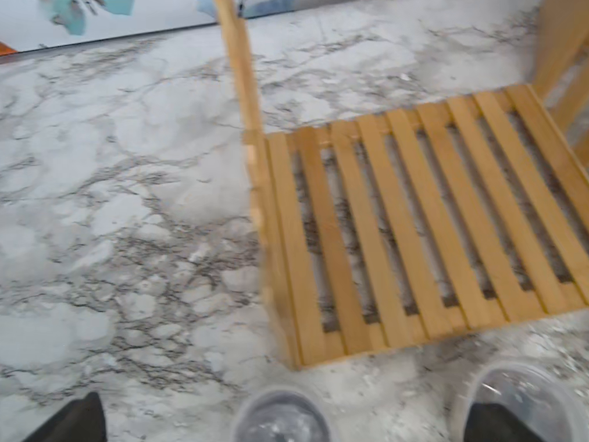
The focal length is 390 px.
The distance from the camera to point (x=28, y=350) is 330 mm.
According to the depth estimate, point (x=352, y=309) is 314 mm from the camera.
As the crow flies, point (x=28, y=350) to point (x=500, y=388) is 361 mm.
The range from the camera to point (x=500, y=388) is 248 mm.
